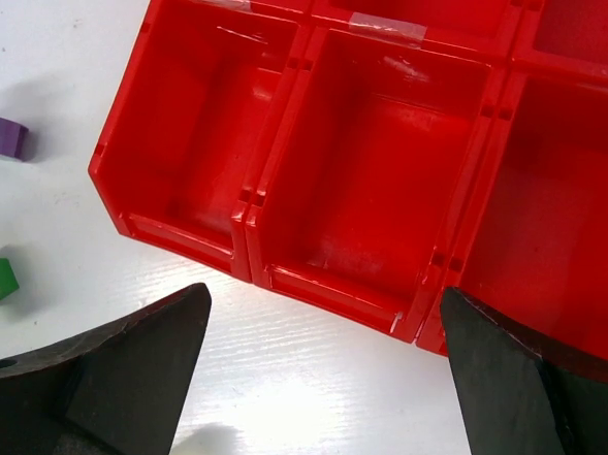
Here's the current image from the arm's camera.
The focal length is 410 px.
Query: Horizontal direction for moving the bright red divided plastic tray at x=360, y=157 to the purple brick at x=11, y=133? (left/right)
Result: left
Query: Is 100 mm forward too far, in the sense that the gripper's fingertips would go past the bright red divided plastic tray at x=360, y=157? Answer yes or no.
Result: no
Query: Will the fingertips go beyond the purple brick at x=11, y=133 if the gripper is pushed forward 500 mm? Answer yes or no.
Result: yes
